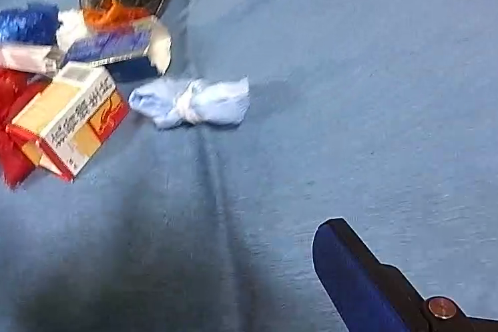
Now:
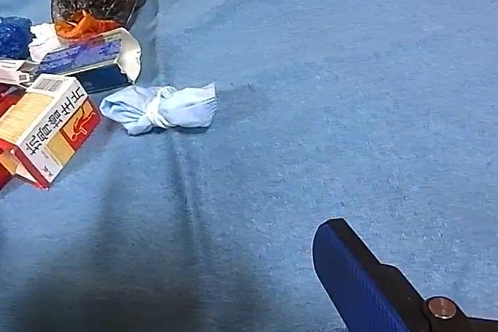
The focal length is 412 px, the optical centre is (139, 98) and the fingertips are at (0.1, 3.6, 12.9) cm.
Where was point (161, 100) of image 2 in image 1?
[193, 94]
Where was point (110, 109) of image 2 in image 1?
[139, 102]
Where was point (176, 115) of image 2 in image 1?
[208, 110]
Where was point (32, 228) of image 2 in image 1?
[53, 222]
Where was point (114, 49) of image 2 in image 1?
[144, 39]
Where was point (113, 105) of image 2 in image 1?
[142, 98]
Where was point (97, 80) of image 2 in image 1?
[126, 71]
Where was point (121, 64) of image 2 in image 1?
[151, 55]
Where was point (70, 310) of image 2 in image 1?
[88, 309]
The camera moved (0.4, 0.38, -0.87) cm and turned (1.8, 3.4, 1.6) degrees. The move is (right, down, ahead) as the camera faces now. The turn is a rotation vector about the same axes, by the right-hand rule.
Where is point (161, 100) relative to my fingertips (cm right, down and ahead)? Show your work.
Same point in image 1: (193, 94)
Lens distortion: small
Without the rotation = (193, 94) rotated by (-1.8, -3.4, -1.6) degrees = (168, 106)
Shift in x = 168 - 161 = 7 px, too small to triangulate
Depth: about 28.6 cm
Right of the camera = (x - centre x) * depth / focal length = (161 - 139) * 28.6 / 412 = 1.5 cm
Down from the camera = (y - centre y) * depth / focal length = (100 - 98) * 28.6 / 412 = 0.1 cm
Offset = (right, down, depth) - fingertips = (1.5, 0.1, 28.6) - (0.1, 3.6, 12.9) = (1.4, -3.5, 15.7) cm
Would the fingertips close on that exact spot? no
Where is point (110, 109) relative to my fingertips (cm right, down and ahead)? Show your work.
Same point in image 1: (139, 102)
Lens distortion: small
Without the rotation = (139, 102) rotated by (-1.8, -3.4, -1.6) degrees = (115, 115)
Shift in y = 115 - 109 = 6 px, too small to triangulate
Depth: about 29.4 cm
Right of the camera = (x - centre x) * depth / focal length = (110 - 139) * 29.4 / 412 = -2.1 cm
Down from the camera = (y - centre y) * depth / focal length = (109 - 98) * 29.4 / 412 = 0.8 cm
Offset = (right, down, depth) - fingertips = (-2.1, 0.8, 29.4) - (0.1, 3.6, 12.9) = (-2.2, -2.8, 16.5) cm
Would the fingertips close on that exact spot? no
